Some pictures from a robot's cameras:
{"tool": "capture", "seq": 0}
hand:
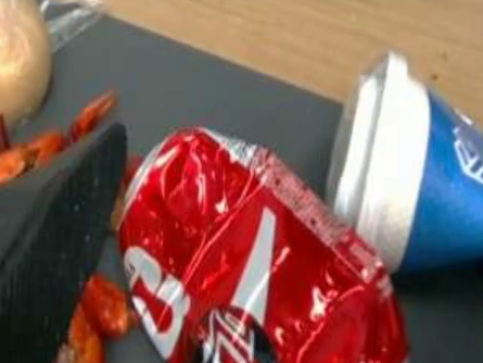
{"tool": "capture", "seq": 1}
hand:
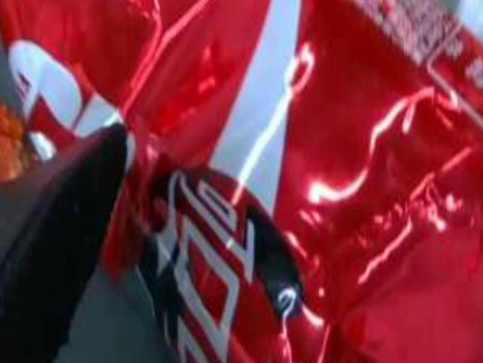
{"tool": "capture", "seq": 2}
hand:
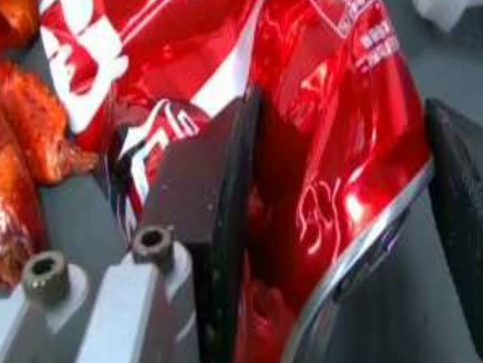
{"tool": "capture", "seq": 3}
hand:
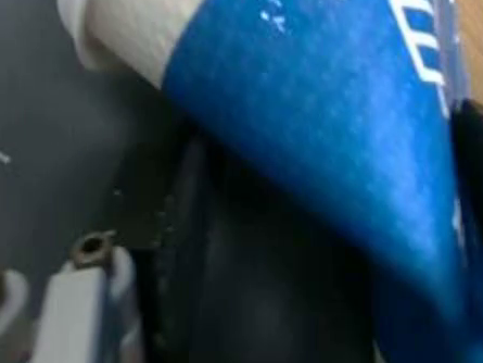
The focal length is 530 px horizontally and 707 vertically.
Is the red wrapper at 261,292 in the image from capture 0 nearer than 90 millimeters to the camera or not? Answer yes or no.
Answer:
no
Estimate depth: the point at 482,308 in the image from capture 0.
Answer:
261 millimeters
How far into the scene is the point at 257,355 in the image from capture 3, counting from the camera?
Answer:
125 millimeters
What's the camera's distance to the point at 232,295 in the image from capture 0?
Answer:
228 millimeters
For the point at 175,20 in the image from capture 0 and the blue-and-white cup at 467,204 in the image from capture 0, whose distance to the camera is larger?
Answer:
the point at 175,20 in the image from capture 0
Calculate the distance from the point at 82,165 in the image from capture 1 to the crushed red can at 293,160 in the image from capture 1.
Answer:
40 millimeters
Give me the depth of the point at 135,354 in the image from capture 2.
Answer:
64 millimeters
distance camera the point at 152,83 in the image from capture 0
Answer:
365 millimeters
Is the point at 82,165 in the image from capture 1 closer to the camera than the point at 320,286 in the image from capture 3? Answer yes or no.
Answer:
yes
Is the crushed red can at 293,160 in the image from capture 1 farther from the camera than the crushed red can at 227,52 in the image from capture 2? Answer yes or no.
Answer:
no
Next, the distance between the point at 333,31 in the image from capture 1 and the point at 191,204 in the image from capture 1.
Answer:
39 millimeters
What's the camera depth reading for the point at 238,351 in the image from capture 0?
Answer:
221 millimeters
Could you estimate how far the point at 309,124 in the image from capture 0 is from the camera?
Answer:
339 millimeters
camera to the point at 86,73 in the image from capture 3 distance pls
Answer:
129 millimeters
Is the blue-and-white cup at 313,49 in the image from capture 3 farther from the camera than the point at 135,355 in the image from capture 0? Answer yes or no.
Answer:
no
